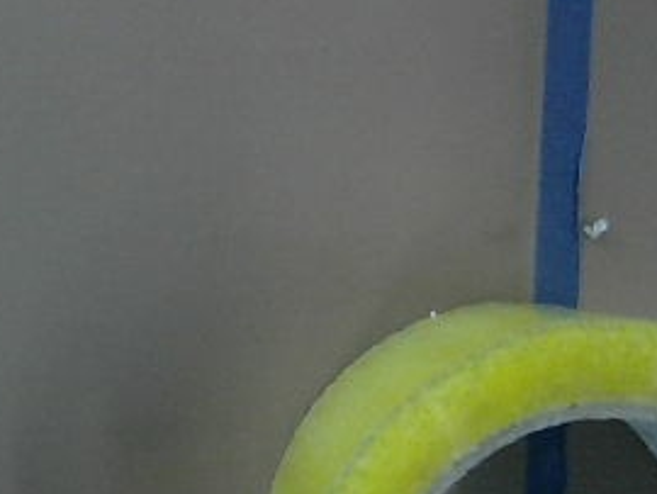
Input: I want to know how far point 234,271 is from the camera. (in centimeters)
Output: 24.3 centimeters.
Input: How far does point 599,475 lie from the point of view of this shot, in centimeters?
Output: 25.9 centimeters.
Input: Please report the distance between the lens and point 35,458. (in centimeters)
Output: 23.5 centimeters.
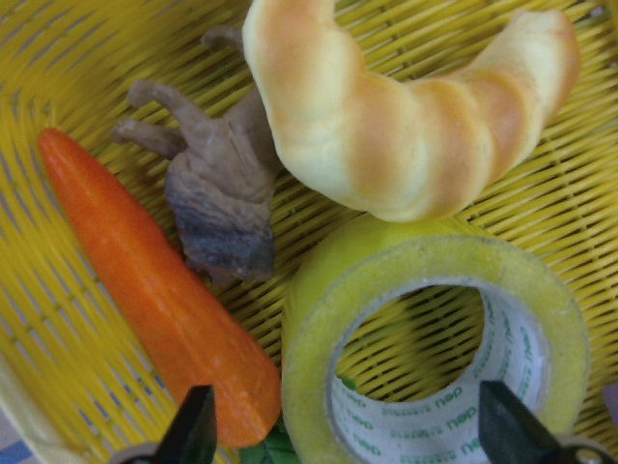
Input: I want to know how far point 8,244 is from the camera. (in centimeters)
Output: 15.5 centimeters.
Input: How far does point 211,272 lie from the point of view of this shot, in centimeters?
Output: 17.5 centimeters.
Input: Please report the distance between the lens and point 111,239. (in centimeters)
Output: 16.8 centimeters.
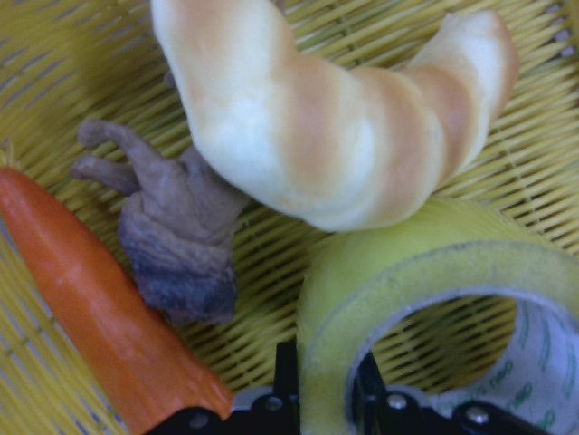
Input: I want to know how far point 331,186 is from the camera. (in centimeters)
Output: 11.6 centimeters.
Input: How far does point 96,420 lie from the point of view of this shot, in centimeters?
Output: 16.2 centimeters.
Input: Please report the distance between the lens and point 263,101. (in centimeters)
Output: 10.7 centimeters.
